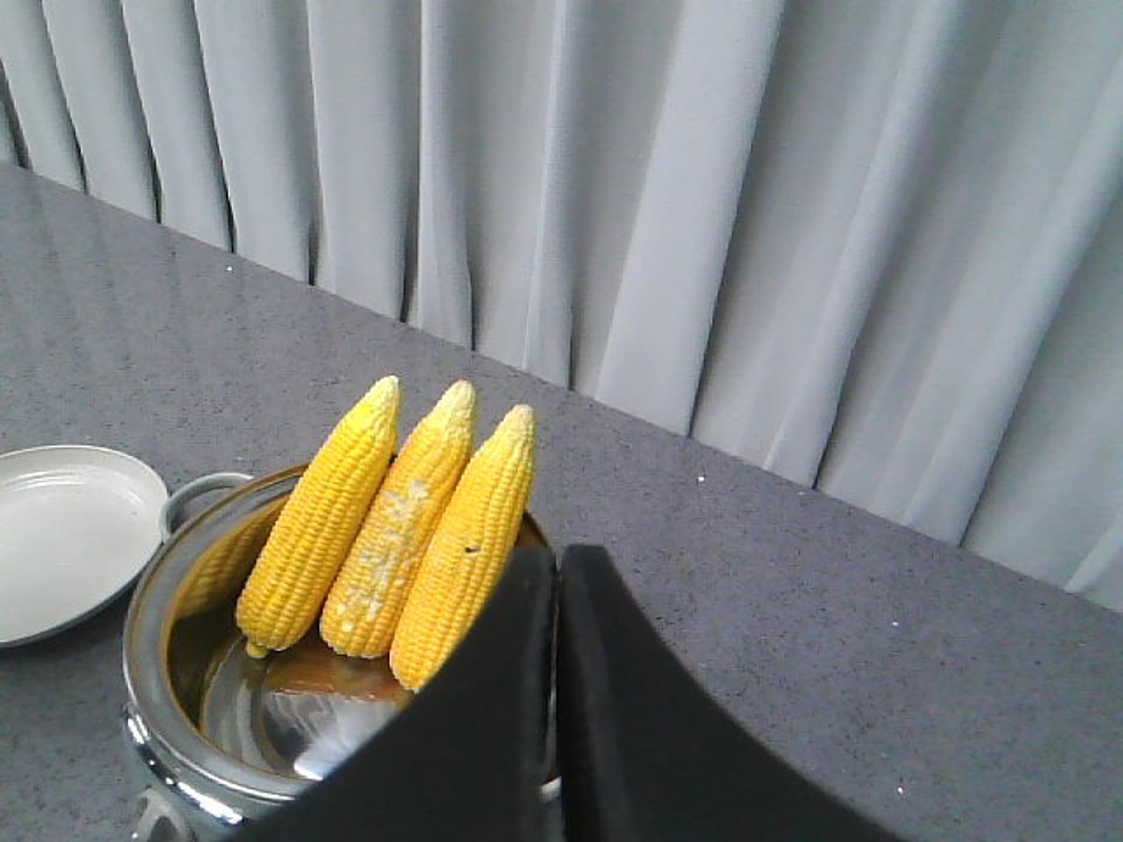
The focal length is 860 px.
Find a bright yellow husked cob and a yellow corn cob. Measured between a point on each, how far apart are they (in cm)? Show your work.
Bright yellow husked cob: pixel (478, 530), depth ≈ 50.6 cm
Yellow corn cob: pixel (364, 604), depth ≈ 52.1 cm
Offset in the image plane ≈ 8.4 cm
Depth offset = 52.1 - 50.6 = 1.5 cm
Distance = √(offset in the image plane² + depth offset²) = √(8.4² + 1.5²) = 8.5 cm
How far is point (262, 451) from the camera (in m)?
0.762
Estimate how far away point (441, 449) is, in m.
0.530
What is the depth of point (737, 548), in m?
0.718
